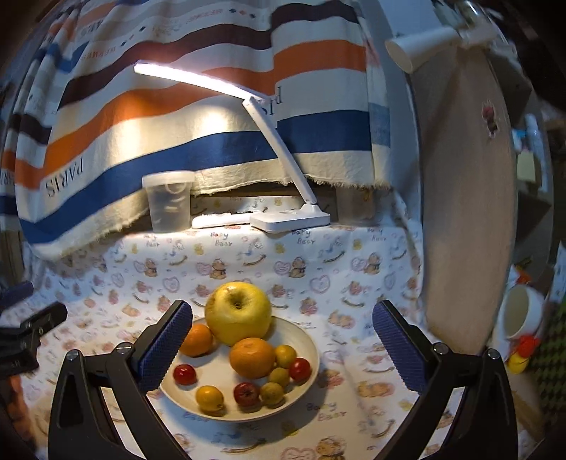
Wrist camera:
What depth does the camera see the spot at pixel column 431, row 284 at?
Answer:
31.5cm
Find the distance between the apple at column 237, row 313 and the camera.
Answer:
24.3cm
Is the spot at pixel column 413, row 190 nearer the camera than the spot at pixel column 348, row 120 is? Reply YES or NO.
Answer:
NO
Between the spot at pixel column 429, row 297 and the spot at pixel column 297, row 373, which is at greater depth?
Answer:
the spot at pixel column 429, row 297
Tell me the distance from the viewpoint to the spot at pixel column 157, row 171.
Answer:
37.6cm
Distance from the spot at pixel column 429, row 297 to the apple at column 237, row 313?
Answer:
32.6cm
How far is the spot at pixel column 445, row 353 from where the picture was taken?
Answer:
5.6cm
